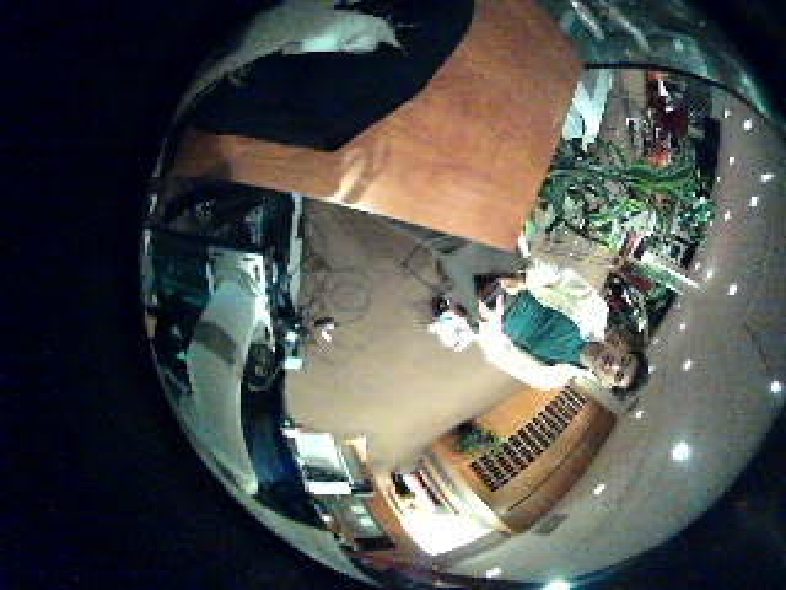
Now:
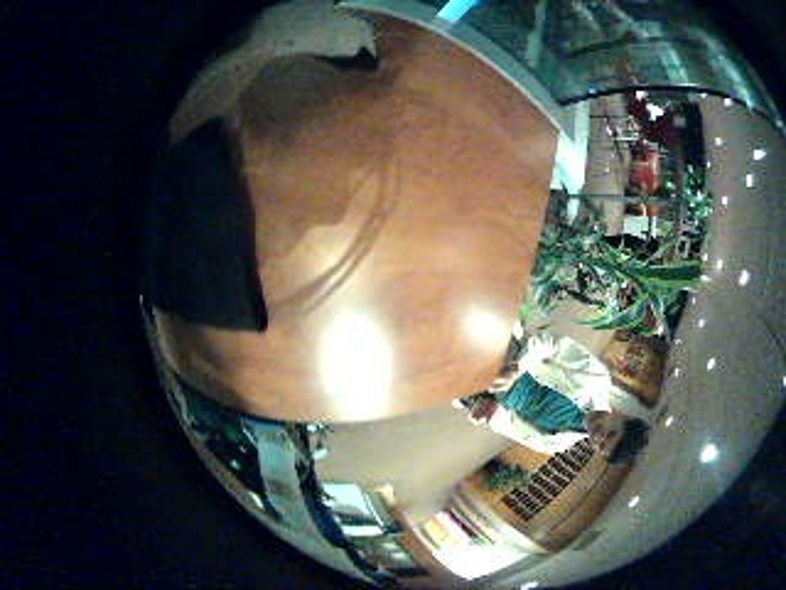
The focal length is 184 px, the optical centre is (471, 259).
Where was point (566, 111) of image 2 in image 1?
[588, 72]
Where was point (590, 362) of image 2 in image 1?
[593, 293]
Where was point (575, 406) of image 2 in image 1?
[578, 334]
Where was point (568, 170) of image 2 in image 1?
[584, 119]
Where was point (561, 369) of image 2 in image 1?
[564, 295]
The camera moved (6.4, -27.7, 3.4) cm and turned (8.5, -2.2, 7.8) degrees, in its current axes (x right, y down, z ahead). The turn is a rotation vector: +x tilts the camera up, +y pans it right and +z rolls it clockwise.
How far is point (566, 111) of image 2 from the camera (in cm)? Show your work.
Match in image 1: (588, 72)
Lens distortion: too large to triangulate
Estimated depth ≈ 71.9 cm
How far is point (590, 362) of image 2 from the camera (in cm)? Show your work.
Match in image 1: (593, 293)
Lens distortion: too large to triangulate
Estimated depth ≈ 65.0 cm
